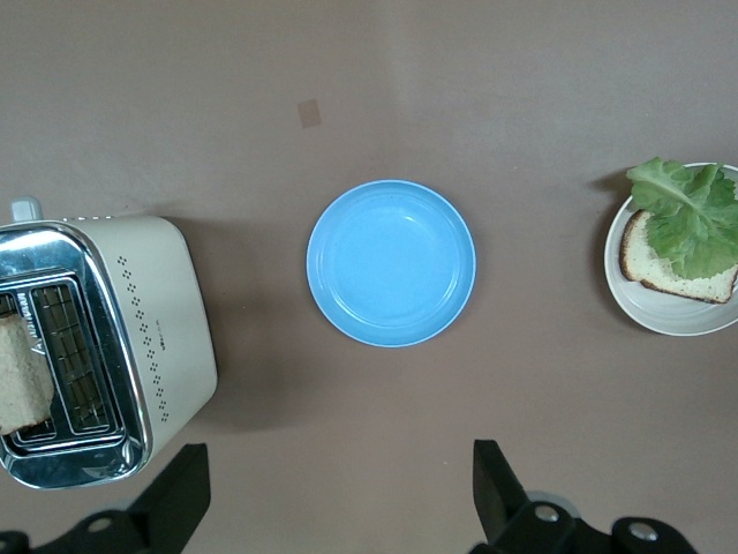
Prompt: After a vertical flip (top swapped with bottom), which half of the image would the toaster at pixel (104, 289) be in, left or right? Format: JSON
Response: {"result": "left"}

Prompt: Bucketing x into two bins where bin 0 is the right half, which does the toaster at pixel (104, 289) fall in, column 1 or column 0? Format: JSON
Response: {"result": "column 1"}

